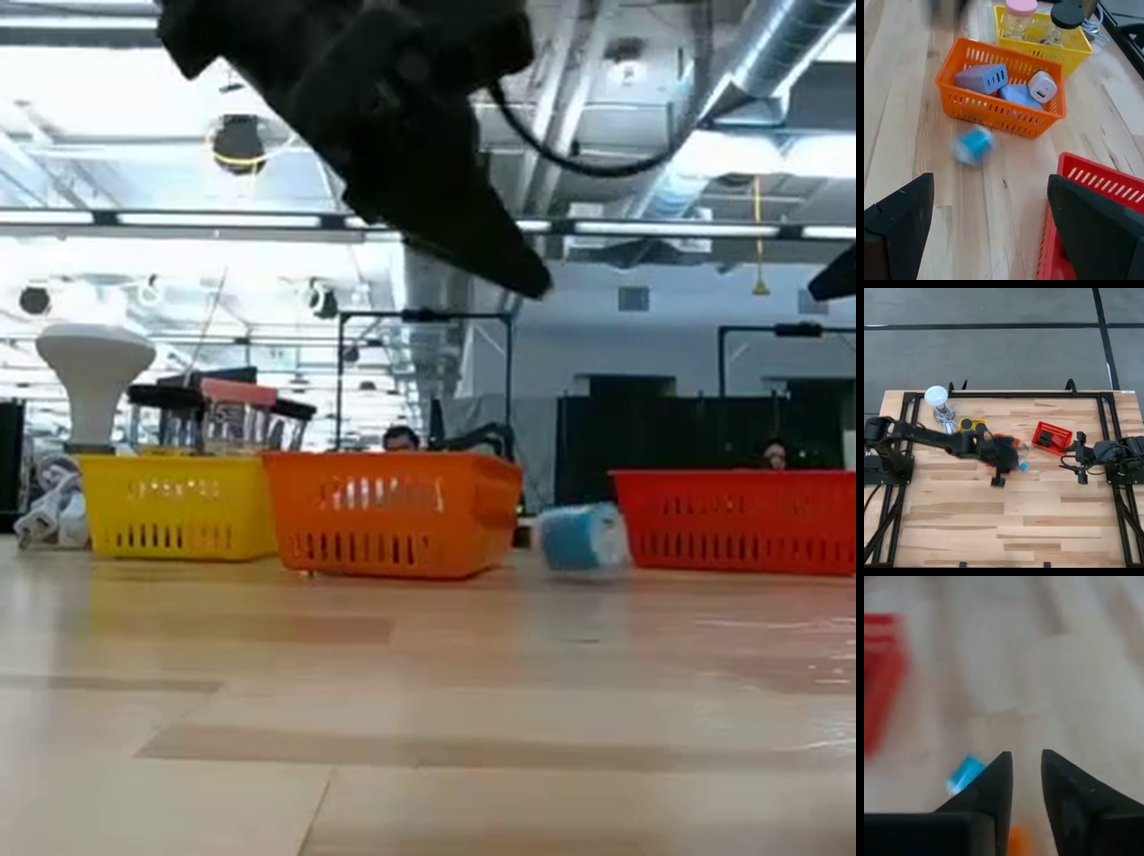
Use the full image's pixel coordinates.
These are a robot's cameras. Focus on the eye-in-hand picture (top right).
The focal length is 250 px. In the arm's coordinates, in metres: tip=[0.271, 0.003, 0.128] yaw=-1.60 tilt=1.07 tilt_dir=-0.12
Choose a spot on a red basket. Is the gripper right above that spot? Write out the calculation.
Red basket: at (1129, 194)
Going straight down, the gripper lands at: (952, 271)
Offset right in the image ≈ 0.171 m
Offset up in the image ≈ 0.066 m
Image right, in the arm's axes = (cos(yaw), sin(yaw)) = (cos(-1.60), sin(-1.60)) = (-0.029, -1.000)
Image up, in the arm's axes = (-sin(yaw), cos(yaw)) = (1.000, -0.029)
Move = offset right × image right + offset up × image up = 0.171 × (-0.029, -1.000) + 0.066 × (1.000, -0.029) = (0.061, -0.173) m
Target = tip + move = (0.271, 0.003) + (0.061, -0.173) = (0.332, -0.170) m
Distance to move = √(0.061² + (-0.173)²) = 0.183 m
Lined up (within 0.02 m)? 0.183 ≥ 0.02, so no
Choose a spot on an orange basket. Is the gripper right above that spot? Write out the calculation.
Orange basket: at (1002, 88)
Going straight down, the gripper lands at: (952, 271)
Offset right in the image ≈ 0.056 m
Offset up in the image ≈ 0.218 m
Image right, in the arm's axes = (cos(yaw), sin(yaw)) = (cos(-1.60), sin(-1.60)) = (-0.029, -1.000)
Image up, in the arm's axes = (-sin(yaw), cos(yaw)) = (1.000, -0.029)
Move = offset right × image right + offset up × image up = 0.056 × (-0.029, -1.000) + 0.218 × (1.000, -0.029) = (0.216, -0.062) m
Target = tip + move = (0.271, 0.003) + (0.216, -0.062) = (0.487, -0.059) m
Distance to move = √(0.216² + (-0.062)²) = 0.225 m
Lined up (within 0.02 m)? 0.225 ≥ 0.02, so no
